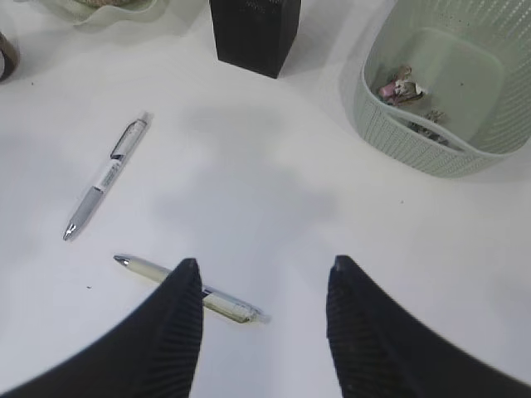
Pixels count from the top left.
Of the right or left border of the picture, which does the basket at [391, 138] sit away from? Left
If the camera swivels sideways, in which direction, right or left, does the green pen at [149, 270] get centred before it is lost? Left
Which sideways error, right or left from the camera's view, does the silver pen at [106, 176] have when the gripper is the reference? Left
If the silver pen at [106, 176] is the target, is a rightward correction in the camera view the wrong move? Yes
